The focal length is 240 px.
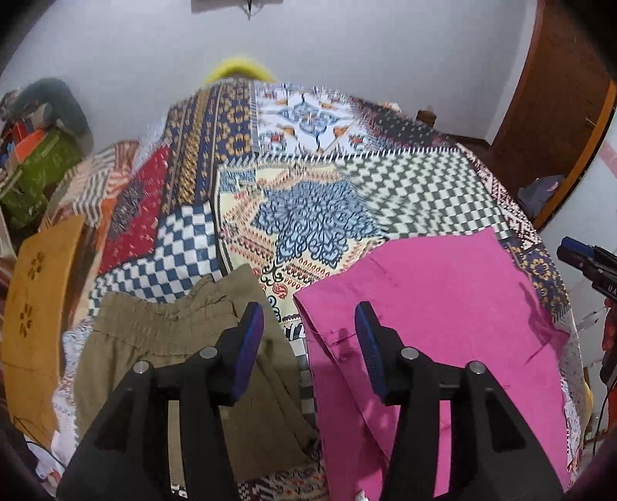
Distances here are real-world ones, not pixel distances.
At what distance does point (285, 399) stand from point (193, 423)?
0.403 ft

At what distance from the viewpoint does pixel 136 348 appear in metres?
0.167

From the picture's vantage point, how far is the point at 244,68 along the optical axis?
0.869 m

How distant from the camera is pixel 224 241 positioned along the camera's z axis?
24.9 cm

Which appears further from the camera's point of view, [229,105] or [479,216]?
[229,105]

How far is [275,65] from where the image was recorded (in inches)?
35.90

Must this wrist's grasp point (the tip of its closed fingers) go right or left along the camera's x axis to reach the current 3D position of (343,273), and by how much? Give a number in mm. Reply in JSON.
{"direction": "right", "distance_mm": 30}

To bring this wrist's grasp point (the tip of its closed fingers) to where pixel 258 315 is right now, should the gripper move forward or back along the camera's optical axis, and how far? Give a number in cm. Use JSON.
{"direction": "back", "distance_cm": 2.4}

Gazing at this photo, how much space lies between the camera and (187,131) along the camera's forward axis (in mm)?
332

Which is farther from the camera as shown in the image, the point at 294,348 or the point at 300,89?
the point at 300,89

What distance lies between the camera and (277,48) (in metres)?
0.834

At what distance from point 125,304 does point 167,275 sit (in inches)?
2.65

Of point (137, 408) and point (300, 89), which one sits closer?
point (137, 408)

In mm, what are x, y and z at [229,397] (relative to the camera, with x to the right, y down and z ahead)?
(-25, 46, 60)

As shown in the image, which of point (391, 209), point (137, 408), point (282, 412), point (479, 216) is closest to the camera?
point (137, 408)

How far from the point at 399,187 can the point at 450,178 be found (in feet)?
0.354

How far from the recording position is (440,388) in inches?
2.48

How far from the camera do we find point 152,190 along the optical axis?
11.48 inches

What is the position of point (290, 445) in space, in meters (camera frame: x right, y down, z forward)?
(-0.013, 0.131, 0.117)

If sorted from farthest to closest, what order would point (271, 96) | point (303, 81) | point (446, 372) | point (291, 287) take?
point (303, 81)
point (271, 96)
point (291, 287)
point (446, 372)

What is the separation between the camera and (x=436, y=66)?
1.019 m

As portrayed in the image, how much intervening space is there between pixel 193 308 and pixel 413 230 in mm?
245

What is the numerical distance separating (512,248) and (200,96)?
635mm

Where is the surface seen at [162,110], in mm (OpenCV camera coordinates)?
(-759, -711, 893)

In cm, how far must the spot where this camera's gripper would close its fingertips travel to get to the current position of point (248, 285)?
11.4

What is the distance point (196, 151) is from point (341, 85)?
114.7 centimetres

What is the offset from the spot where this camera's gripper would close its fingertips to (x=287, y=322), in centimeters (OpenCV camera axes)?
(-2.1, 3.3, 7.9)
